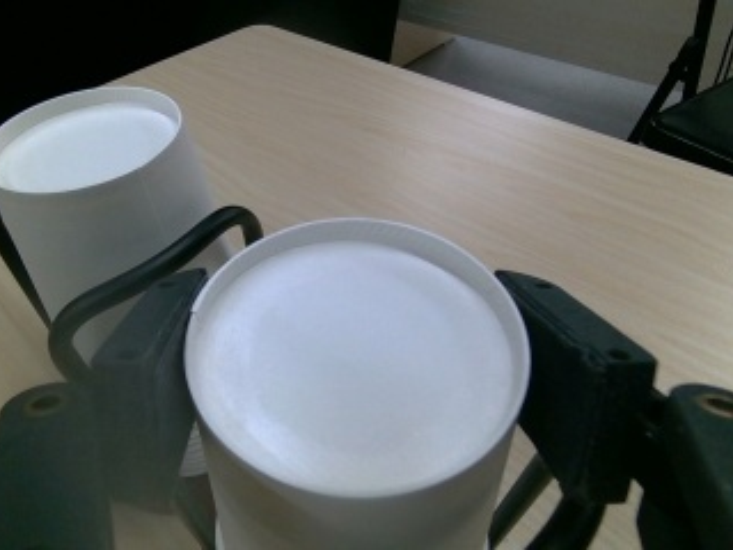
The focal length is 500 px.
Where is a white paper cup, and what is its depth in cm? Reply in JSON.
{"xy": [358, 349], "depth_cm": 7.8}
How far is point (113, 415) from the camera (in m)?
0.068
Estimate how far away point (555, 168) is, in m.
0.366
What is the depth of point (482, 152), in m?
0.385
